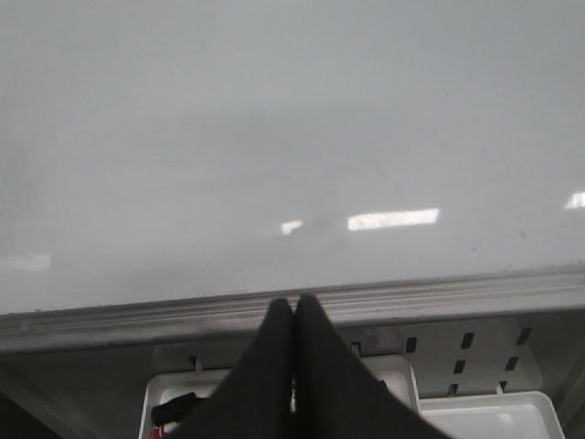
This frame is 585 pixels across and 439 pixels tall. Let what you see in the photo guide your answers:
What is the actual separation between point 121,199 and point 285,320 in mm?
141

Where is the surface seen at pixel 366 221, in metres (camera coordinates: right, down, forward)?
(0.032, 0.005, 0.203)

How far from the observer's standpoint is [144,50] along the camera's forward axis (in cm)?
20.7

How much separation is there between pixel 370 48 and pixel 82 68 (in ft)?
0.436

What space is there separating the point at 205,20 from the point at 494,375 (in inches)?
12.87

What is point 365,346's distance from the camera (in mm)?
324

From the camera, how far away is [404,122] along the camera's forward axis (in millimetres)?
201

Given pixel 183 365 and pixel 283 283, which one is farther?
pixel 183 365

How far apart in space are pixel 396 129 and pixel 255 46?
0.244 ft

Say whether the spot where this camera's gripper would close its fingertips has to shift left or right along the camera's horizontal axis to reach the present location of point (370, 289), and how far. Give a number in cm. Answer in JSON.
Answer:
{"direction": "right", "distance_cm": 3.3}

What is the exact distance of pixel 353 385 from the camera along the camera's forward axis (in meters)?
0.074

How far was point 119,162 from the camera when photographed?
211 mm

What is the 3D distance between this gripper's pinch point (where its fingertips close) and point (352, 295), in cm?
9.0

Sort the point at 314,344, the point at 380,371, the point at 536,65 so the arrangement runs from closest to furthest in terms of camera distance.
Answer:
the point at 314,344, the point at 536,65, the point at 380,371

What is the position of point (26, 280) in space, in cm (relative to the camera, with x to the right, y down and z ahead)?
(-12.9, 3.4, 21.6)

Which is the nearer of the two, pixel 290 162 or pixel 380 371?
pixel 290 162

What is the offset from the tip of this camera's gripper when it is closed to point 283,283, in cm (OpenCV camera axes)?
(-0.6, 0.2, 8.8)

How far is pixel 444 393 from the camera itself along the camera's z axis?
1.228ft

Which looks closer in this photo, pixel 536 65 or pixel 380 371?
pixel 536 65

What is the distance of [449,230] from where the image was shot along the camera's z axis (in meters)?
0.200

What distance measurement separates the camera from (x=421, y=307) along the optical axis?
7.87 inches

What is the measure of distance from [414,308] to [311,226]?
0.193 ft

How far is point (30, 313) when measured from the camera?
217 mm

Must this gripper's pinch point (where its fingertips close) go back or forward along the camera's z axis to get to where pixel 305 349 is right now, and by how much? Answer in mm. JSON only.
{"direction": "back", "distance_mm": 30}

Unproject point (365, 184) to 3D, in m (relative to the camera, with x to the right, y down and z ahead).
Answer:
(0.031, -0.012, 0.203)

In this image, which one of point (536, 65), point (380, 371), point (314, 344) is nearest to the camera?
point (314, 344)

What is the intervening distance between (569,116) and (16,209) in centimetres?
25.5
